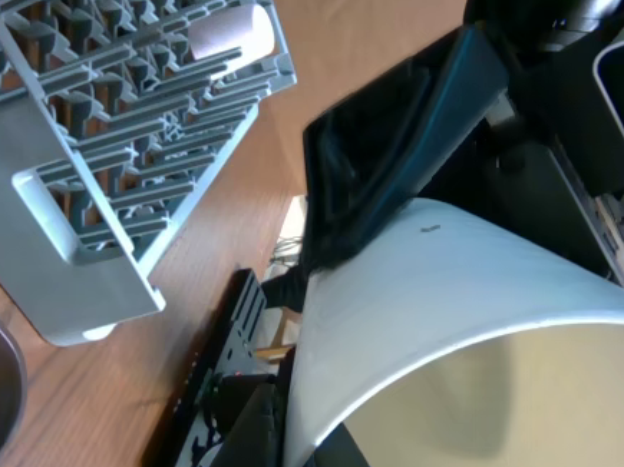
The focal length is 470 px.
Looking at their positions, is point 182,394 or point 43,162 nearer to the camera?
point 43,162

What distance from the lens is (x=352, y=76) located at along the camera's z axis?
811 mm

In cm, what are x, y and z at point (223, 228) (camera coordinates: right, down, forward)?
(-11.7, -0.6, 60.3)

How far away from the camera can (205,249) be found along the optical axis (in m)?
0.551

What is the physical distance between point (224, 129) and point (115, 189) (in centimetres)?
14.3

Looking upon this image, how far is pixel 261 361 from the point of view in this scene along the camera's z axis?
0.549 meters

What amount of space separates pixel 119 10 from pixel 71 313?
0.290 metres

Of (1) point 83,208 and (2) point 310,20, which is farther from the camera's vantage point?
(2) point 310,20

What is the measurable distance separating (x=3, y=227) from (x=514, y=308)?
0.286 m

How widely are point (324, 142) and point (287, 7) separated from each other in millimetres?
697

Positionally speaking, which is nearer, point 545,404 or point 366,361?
point 366,361

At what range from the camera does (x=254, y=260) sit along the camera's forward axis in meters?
0.683

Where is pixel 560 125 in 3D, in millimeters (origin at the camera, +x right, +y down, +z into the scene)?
(76, -33, 149)

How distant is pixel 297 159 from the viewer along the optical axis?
0.901 metres

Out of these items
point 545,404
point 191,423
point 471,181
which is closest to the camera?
point 545,404

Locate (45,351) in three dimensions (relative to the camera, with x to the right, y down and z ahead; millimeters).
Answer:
(-187, 83, 312)

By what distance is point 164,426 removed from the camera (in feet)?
1.376

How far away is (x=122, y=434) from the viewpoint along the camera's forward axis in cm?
36.7

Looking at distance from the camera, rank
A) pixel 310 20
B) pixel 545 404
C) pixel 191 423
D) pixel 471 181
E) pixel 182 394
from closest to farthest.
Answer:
pixel 545 404 → pixel 471 181 → pixel 191 423 → pixel 182 394 → pixel 310 20

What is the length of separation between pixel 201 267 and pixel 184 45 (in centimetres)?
25.7

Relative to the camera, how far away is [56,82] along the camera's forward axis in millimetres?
267

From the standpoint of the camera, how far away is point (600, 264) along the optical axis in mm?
144

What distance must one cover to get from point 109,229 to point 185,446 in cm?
24.2
